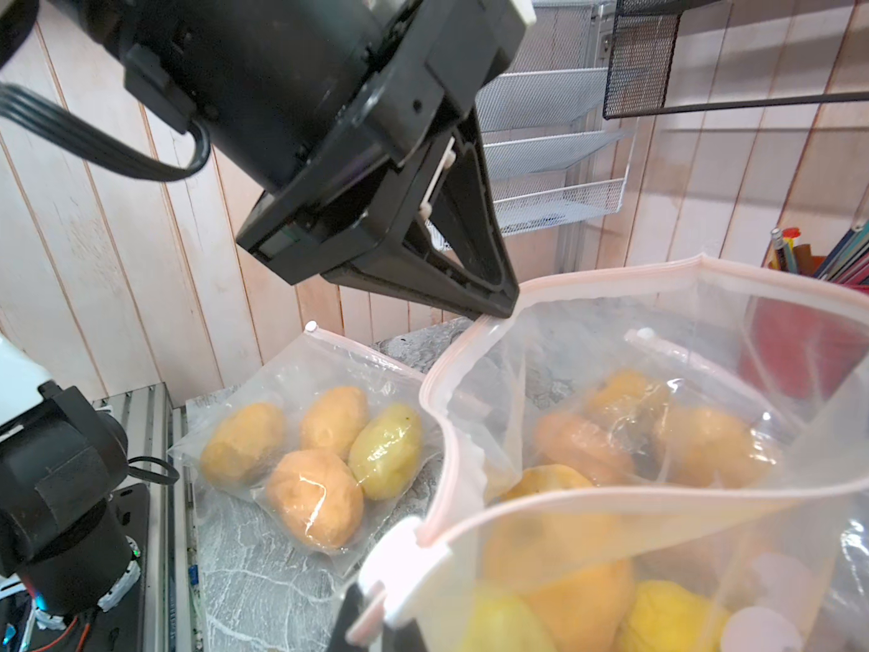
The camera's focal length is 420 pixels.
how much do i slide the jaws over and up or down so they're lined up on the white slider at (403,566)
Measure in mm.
4 mm right and 18 mm up.
